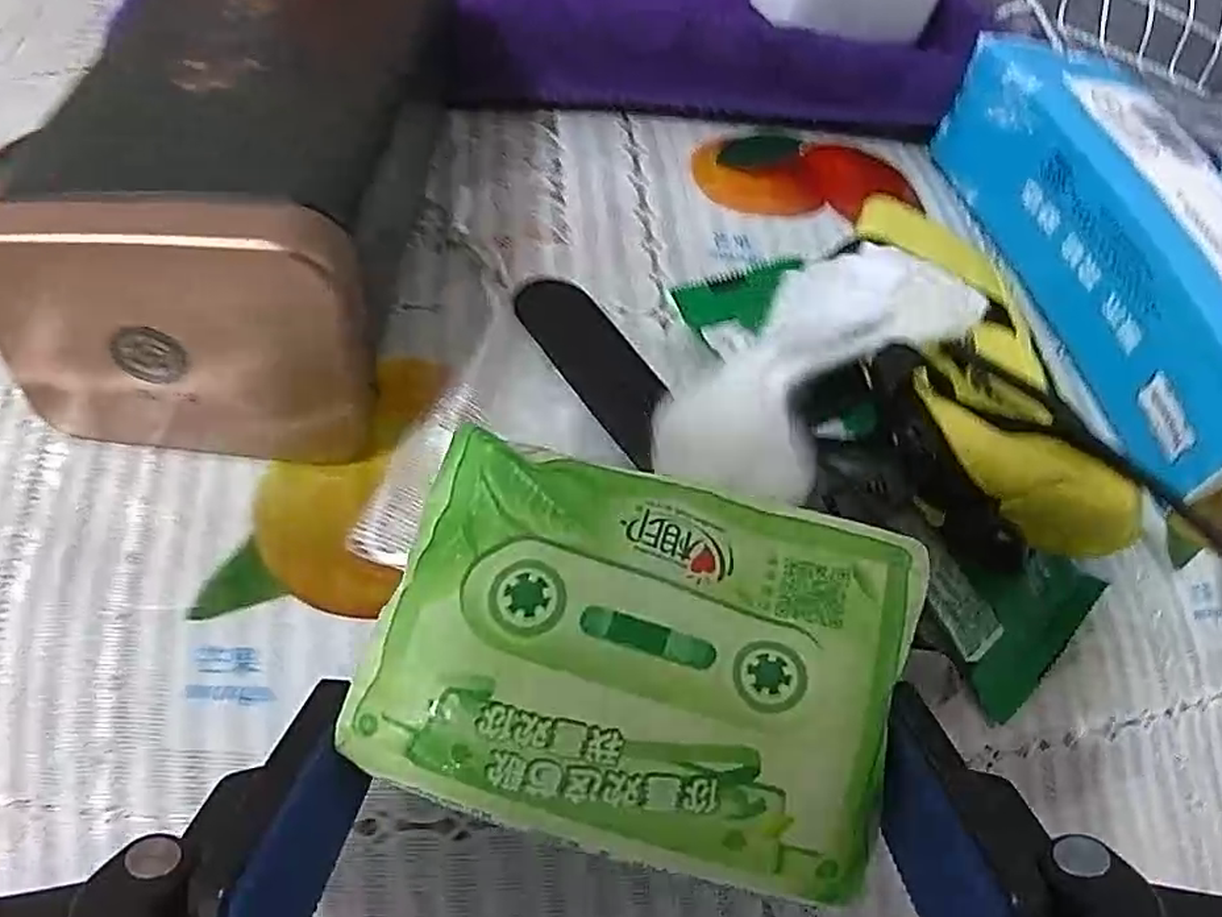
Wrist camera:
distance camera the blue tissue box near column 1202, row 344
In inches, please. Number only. 6.9
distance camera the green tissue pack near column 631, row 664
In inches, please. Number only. 3.9
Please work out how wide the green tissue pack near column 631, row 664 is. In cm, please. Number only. 6.6
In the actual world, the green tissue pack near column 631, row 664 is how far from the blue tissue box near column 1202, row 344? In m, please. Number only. 0.186
